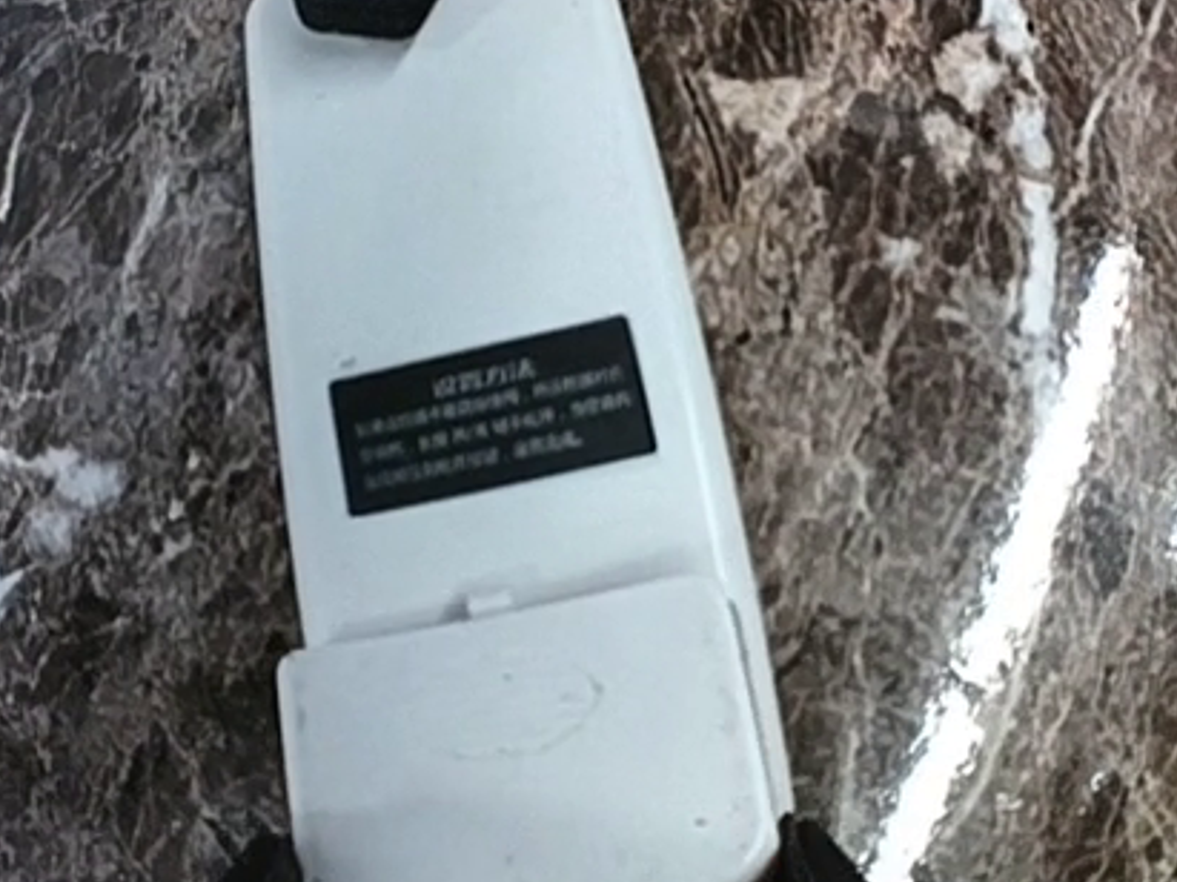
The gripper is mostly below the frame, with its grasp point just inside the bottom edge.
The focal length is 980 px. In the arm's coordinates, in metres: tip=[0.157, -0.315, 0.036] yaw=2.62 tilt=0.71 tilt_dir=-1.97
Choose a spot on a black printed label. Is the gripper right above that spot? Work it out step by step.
Black printed label: pixel (531, 408)
Spot straight below the gripper: (540, 876)
Error right in the image ≈ -0.001 m
Error up in the image ≈ 0.051 m
Image right, in the arm's axes = (cos(yaw), sin(yaw)) = (cos(2.62), sin(2.62)) = (-0.867, 0.498)
Image up, in the arm's axes = (-sin(yaw), cos(yaw)) = (-0.498, -0.867)
Move = error right × image right + error up × image up = -0.001 × (-0.867, 0.498) + 0.051 × (-0.498, -0.867) = (-0.025, -0.045) m
New position = tip + move = (0.157, -0.315) + (-0.025, -0.045) = (0.132, -0.360) m
Length of the move = √((-0.025)² + (-0.045)²) = 0.051 m
Lined up (within 0.02 m)? 0.051 ≥ 0.02, so no
